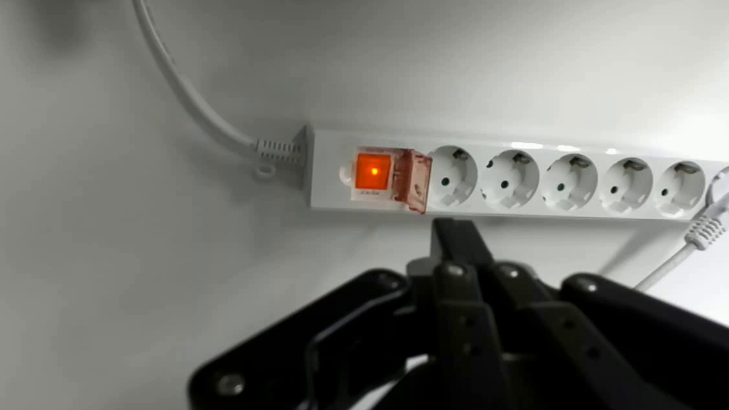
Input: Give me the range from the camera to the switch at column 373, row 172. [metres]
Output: 0.283 m.
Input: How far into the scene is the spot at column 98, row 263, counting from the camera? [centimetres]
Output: 30.5 cm.
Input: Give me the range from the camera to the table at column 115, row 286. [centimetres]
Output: 31.1 cm.
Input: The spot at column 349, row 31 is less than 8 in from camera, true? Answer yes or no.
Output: No.
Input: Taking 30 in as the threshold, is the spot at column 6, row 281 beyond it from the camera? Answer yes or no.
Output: No.
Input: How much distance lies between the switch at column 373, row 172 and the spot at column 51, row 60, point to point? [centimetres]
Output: 19.1 cm.
